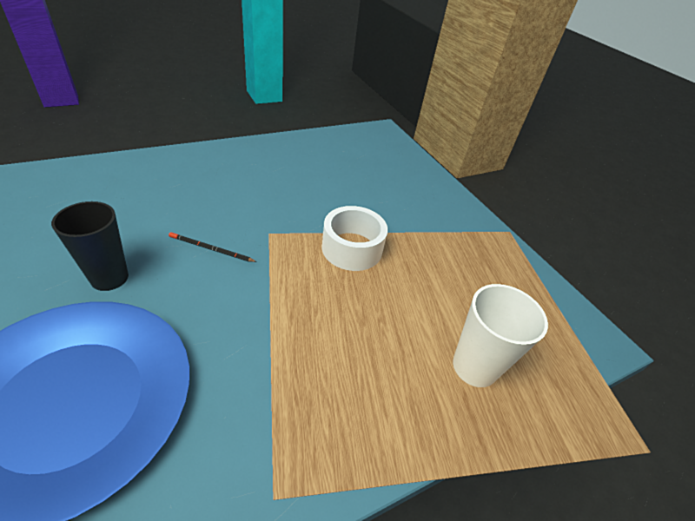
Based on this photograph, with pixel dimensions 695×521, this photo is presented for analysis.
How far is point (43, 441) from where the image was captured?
39.5 cm

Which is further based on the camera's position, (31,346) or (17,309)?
(17,309)

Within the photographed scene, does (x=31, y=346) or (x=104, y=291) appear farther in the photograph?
(x=104, y=291)

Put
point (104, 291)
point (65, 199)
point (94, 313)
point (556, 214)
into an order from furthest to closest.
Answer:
point (556, 214)
point (65, 199)
point (104, 291)
point (94, 313)

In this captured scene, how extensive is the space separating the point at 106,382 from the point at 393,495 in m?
0.326

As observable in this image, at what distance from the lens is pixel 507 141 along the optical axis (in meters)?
2.075

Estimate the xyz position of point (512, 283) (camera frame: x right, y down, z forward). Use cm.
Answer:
(25.5, 3.6, 63.2)

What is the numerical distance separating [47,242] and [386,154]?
2.026ft

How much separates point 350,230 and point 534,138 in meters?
2.321

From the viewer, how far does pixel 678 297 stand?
5.425 ft

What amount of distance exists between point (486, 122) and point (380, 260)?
1551mm

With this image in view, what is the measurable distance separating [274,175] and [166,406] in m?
0.465

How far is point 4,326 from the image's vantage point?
48.2cm

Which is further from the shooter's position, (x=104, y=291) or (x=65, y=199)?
(x=65, y=199)

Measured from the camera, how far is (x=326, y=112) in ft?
8.088

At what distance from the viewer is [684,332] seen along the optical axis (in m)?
1.521

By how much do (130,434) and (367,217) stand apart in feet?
1.371

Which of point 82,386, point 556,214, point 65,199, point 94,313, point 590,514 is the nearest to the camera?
point 82,386

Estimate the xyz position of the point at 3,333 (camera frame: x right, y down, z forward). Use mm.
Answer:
(-383, 81, 456)

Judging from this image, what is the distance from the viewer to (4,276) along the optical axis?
1.745 ft

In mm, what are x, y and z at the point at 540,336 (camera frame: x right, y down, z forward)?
(199, 78, 420)

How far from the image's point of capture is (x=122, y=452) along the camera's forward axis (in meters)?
0.390

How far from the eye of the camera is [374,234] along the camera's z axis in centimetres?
64.6
